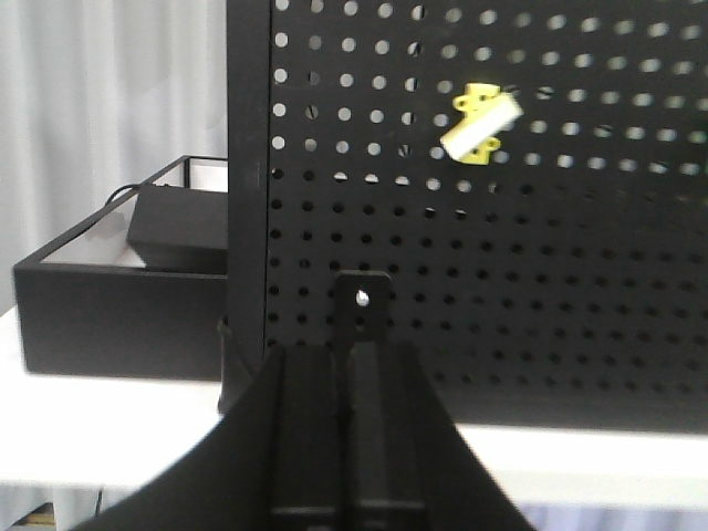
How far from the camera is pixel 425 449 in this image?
0.077 metres

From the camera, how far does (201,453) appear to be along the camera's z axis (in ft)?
0.244

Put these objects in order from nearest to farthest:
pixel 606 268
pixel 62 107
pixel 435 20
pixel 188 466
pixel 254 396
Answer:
1. pixel 188 466
2. pixel 254 396
3. pixel 435 20
4. pixel 606 268
5. pixel 62 107

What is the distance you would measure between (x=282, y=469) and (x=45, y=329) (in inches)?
12.29

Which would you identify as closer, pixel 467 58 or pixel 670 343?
pixel 467 58

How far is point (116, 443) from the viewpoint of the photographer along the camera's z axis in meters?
0.301

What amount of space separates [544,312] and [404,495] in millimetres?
256

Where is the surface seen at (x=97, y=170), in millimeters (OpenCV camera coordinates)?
(-452, -130, 1013)

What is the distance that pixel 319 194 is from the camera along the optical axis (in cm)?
27.8

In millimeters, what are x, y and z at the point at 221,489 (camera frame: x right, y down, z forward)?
(-14, 30, 66)

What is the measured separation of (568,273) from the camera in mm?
294

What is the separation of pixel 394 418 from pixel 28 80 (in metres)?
1.046

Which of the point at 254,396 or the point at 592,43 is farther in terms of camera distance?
the point at 592,43

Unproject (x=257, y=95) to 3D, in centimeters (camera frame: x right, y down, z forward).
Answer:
(-4.1, -7.0, 26.2)

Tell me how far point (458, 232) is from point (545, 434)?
13.6 centimetres

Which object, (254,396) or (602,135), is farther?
(602,135)

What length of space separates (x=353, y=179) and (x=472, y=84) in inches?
2.86

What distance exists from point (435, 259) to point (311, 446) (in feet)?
0.723

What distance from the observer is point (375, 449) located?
0.077 metres

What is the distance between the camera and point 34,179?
97.5 cm

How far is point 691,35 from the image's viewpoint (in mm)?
259

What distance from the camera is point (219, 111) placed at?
0.949m

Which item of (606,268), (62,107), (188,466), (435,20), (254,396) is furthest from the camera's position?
(62,107)
